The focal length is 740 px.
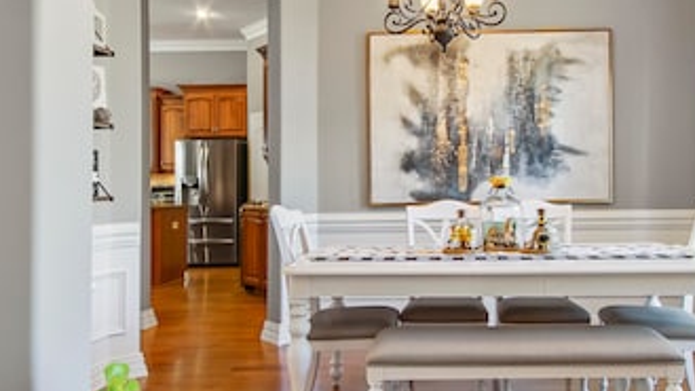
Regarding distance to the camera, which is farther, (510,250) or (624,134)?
(624,134)

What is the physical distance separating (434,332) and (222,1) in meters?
5.66

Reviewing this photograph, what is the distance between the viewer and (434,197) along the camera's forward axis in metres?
5.13

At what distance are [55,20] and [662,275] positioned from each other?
2323mm

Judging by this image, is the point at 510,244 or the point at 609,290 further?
the point at 510,244

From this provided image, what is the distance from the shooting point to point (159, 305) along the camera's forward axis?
6808mm

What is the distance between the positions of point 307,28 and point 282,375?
92.6 inches

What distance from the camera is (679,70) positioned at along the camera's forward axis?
4956 mm

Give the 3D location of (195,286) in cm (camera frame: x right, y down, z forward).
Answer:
(-162, 97, 811)

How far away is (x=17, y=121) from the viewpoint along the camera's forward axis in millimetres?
1512

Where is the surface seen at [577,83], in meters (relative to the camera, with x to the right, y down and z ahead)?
(1.59, -0.77, 5.02)

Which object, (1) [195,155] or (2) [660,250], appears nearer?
(2) [660,250]

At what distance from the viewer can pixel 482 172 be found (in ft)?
16.7

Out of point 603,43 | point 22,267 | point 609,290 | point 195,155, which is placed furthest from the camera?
point 195,155

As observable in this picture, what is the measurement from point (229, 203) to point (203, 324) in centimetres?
384

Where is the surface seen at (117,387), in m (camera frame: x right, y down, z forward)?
(-0.38, 0.32, 1.27)

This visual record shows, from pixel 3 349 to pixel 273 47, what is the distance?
3.79 metres

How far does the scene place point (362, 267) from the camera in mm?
2907

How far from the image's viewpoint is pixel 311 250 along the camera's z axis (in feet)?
11.6

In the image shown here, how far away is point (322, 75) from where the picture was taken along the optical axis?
17.1ft

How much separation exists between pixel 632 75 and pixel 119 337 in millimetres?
3697

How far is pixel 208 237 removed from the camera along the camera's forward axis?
9.64 metres

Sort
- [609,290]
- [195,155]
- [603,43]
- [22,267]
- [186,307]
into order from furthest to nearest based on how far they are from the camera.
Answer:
[195,155] → [186,307] → [603,43] → [609,290] → [22,267]
